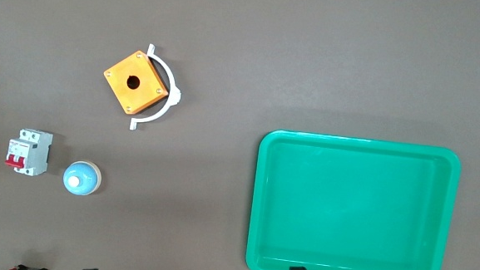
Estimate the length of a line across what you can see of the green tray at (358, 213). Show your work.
Physical size ≈ 33.2 cm
Edge pixels: (252, 200), (449, 225)
Size in pixels = √((449 - 252)² + (225 - 200)²) = 199 px
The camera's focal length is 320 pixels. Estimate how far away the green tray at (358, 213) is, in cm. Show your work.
Depth = focal length · physical size / size in pixels = 320 · 33.2 / 199 = 53.4 cm
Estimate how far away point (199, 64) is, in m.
0.562
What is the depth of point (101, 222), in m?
0.614
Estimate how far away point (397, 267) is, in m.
0.576
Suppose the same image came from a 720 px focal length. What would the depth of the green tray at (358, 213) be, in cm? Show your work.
Depth = focal length · physical size / size in pixels = 720 · 33.2 / 199 = 120.1 cm
